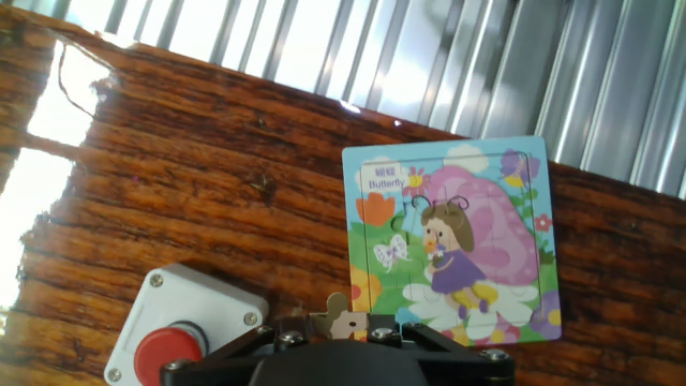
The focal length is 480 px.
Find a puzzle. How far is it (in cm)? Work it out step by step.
Position in the image: (451, 242)
Edges: (350, 250), (553, 237)
Size in pixels = sqrt((553 - 350)**2 + (250 - 237)**2) = 203 px
Real size ~ 14.8 cm
Depth = focal length * real size / size in pixels = 480 * 14.8 / 203 = 35.0 cm
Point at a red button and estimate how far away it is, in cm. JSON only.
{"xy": [167, 344], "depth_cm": 24.6}
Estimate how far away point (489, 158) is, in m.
0.353
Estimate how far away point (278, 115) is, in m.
0.355
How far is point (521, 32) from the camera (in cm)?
36.6
